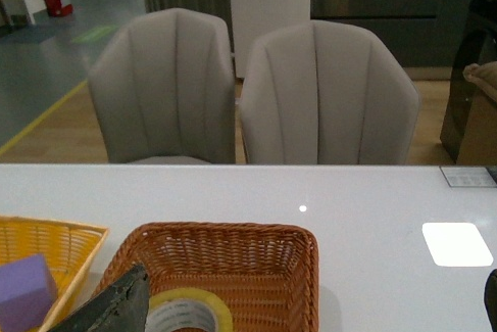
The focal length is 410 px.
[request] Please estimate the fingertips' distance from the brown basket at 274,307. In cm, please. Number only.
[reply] 40.8
